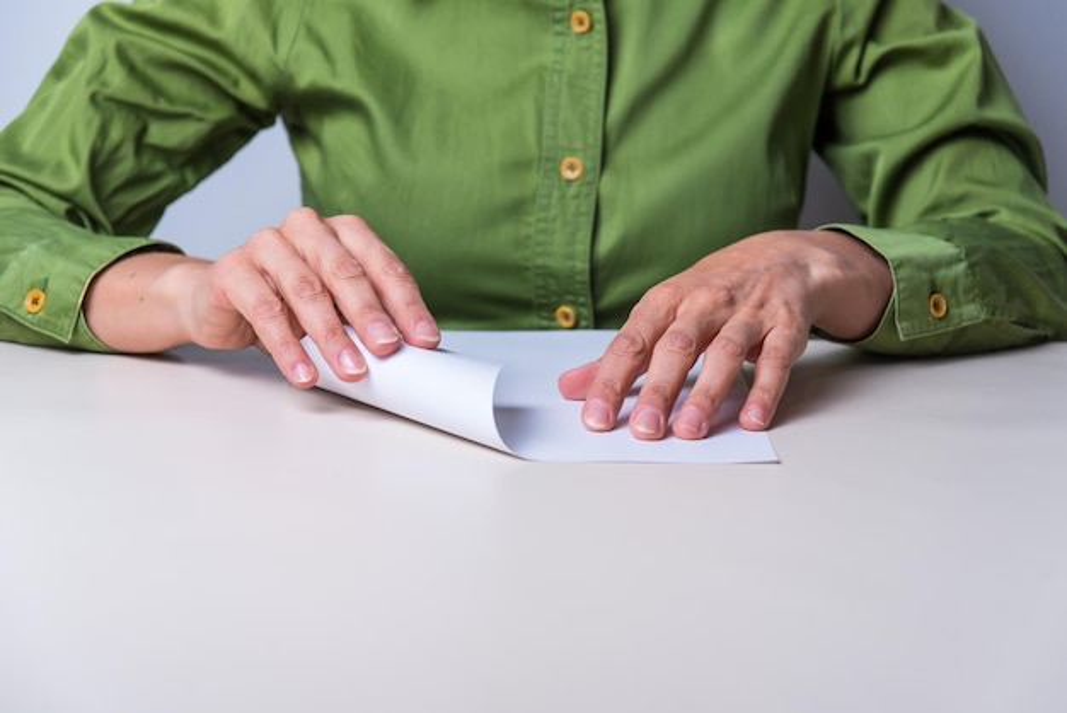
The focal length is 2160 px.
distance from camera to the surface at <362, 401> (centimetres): 111
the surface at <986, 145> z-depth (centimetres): 141
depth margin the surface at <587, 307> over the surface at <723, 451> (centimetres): 38
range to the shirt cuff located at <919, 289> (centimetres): 123
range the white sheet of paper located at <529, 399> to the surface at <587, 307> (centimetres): 31
